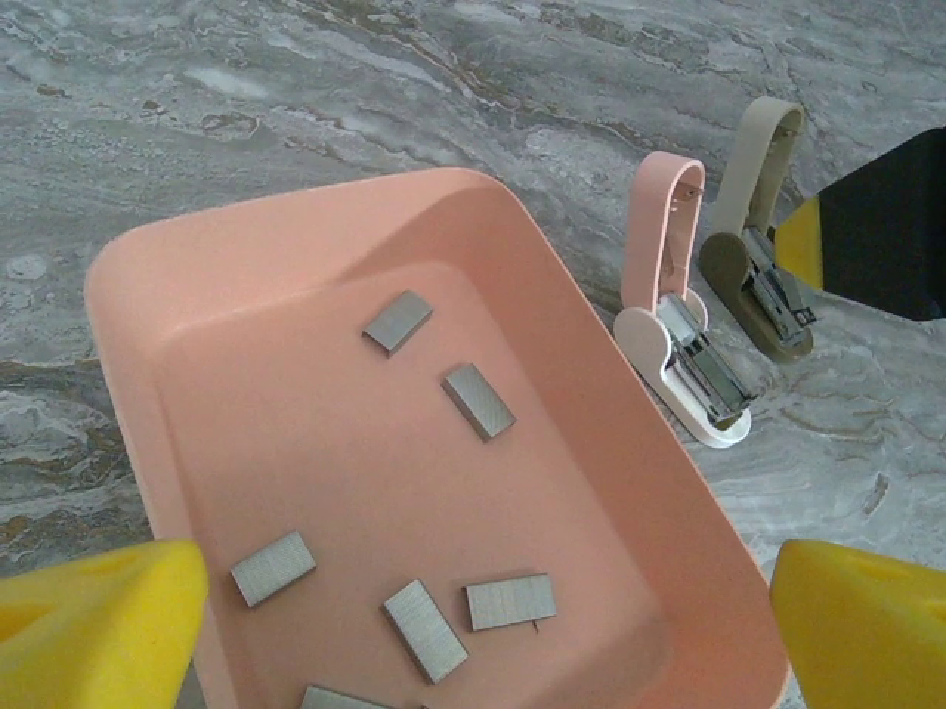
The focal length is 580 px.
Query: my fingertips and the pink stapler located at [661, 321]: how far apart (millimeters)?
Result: ~149 mm
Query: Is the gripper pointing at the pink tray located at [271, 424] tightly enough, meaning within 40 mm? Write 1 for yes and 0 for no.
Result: 0
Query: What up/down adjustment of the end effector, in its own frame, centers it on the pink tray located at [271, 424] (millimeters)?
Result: down: 26 mm
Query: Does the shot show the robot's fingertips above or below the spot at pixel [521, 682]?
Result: above
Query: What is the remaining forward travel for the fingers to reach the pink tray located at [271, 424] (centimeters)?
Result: ~8.4 cm
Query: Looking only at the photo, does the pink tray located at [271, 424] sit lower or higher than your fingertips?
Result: higher
